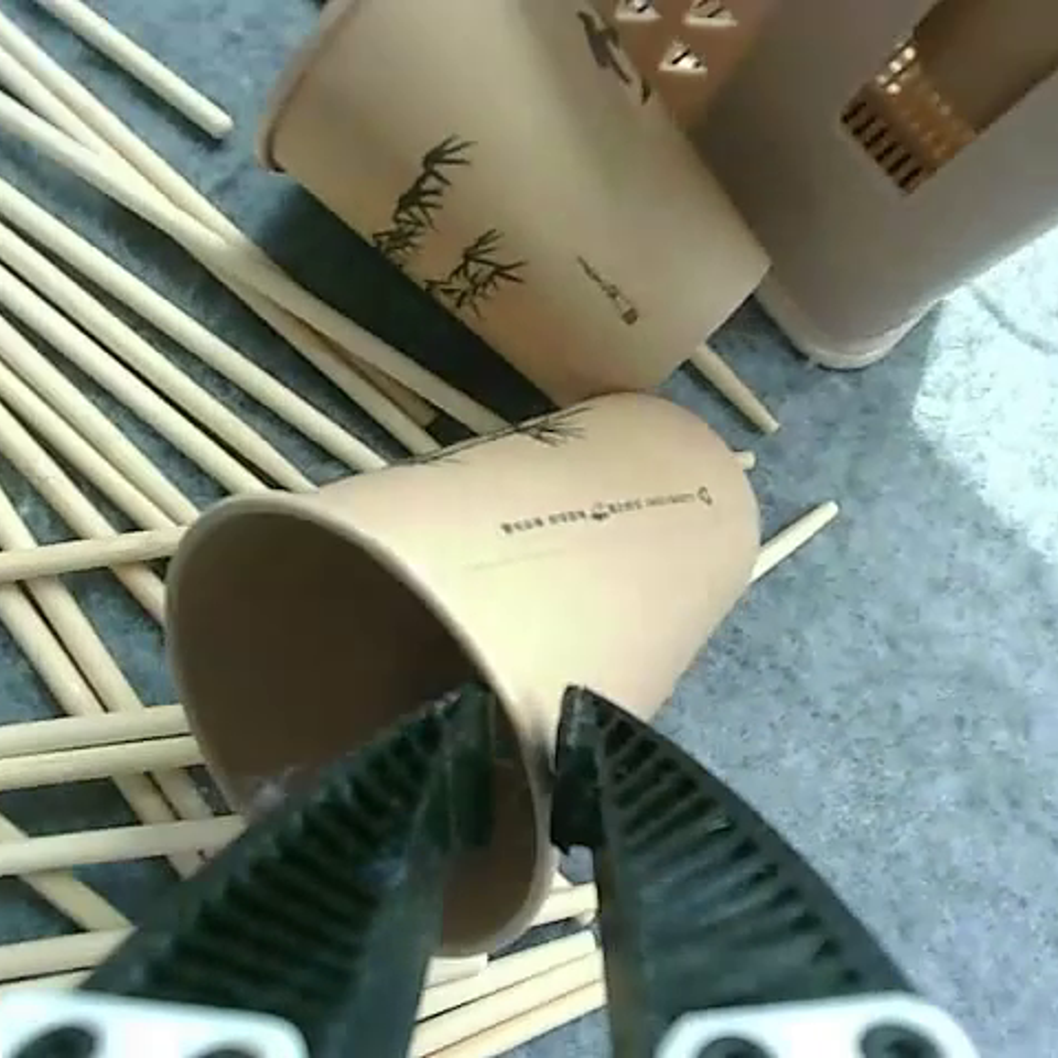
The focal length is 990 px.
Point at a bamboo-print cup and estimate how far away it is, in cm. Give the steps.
Pixel: (483, 137)
Endpoints: (425, 288), (620, 51)
Size in pixels = sqrt((620 - 425)^2 + (288 - 51)^2) = 307 px
Actual size ≈ 5.7 cm
Distance = focal length * actual size / size in pixels = 990 * 5.7 / 307 = 18.4 cm
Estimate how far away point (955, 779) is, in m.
0.24
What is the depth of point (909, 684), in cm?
24.5
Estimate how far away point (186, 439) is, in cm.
20.7
